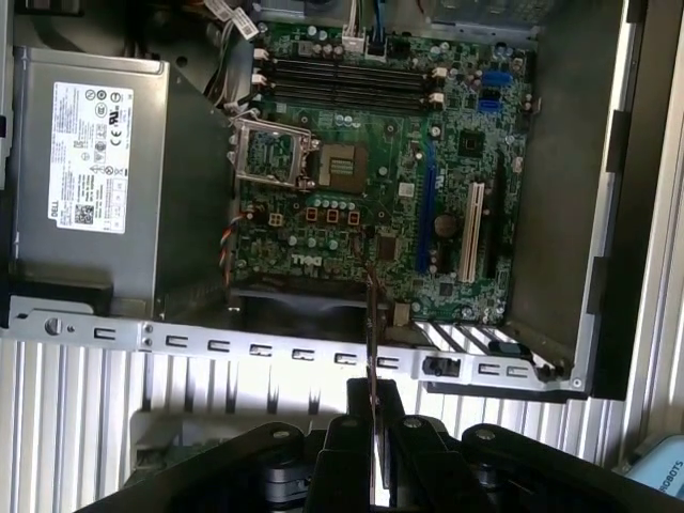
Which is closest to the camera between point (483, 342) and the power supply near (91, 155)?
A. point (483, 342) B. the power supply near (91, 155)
B. the power supply near (91, 155)
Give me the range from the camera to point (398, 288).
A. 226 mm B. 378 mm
B. 378 mm
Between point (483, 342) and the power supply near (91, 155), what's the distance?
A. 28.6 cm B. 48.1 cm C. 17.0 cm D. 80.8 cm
A. 28.6 cm
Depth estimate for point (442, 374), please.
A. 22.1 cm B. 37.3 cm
A. 22.1 cm
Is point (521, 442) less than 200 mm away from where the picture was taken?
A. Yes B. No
A. Yes
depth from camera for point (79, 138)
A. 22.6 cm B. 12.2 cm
A. 22.6 cm
